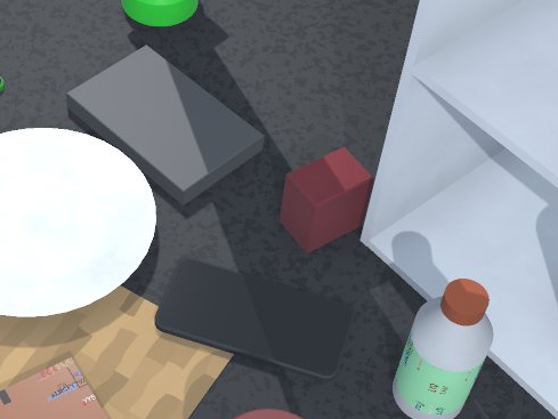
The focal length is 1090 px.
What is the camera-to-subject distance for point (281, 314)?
86.4cm

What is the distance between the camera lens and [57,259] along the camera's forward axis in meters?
0.88

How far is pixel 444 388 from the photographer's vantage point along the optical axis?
785 mm

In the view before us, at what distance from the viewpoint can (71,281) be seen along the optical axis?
86.5 centimetres

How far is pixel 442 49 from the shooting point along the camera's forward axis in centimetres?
77.9

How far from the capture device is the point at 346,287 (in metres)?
0.90

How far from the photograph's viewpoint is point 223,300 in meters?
0.87

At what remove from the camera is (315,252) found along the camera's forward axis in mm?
918

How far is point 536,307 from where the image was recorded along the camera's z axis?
893 mm
